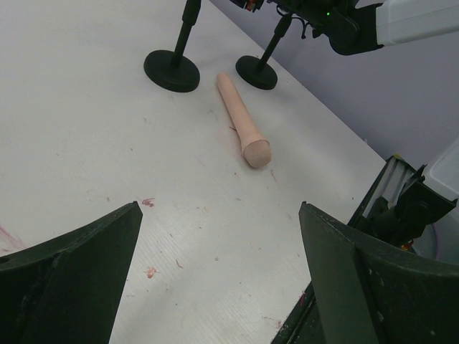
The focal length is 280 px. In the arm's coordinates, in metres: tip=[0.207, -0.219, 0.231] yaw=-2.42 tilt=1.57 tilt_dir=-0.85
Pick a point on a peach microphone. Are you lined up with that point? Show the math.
Peach microphone: pixel (254, 143)
Where the gripper would land, going straight down: (146, 311)
Error right in the picture ≈ 0.119 m
Error up in the picture ≈ 0.261 m
Picture right, in the arm's axes = (cos(yaw), sin(yaw)) = (cos(-2.42), sin(-2.42)) = (-0.751, -0.661)
Picture up, in the arm's axes = (-sin(yaw), cos(yaw)) = (0.661, -0.751)
Move = error right × picture right + error up × picture up = 0.119 × (-0.751, -0.661) + 0.261 × (0.661, -0.751) = (0.083, -0.275) m
Goal = tip + move = (0.207, -0.219) + (0.083, -0.275) = (0.290, -0.494) m
Length of the move = √(0.083² + (-0.275)²) = 0.287 m
Lined up (within 0.02 m)? 0.287 ≥ 0.02, so no
